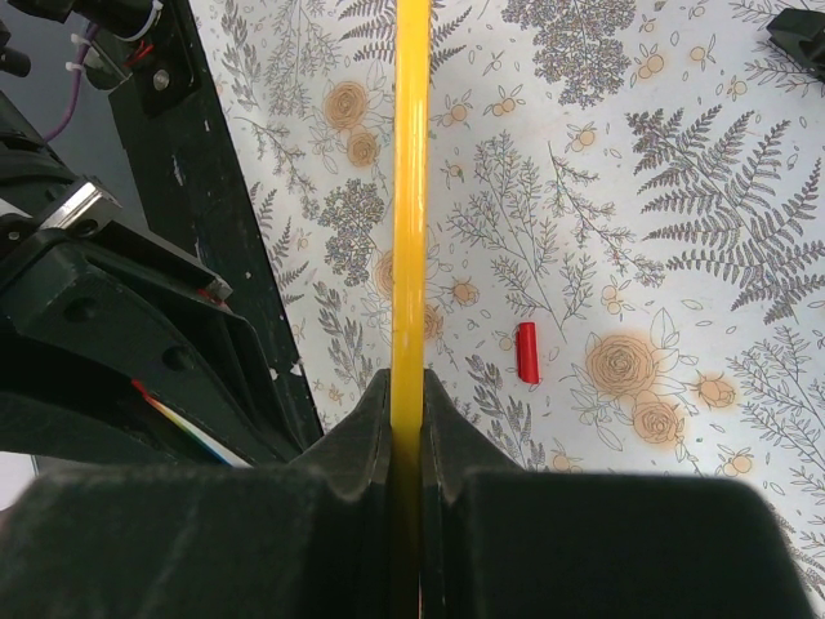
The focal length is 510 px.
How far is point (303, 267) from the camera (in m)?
0.424
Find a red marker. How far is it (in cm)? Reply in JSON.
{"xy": [525, 341], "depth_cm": 34.7}
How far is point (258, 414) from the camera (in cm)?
19.4
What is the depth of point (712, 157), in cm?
31.0
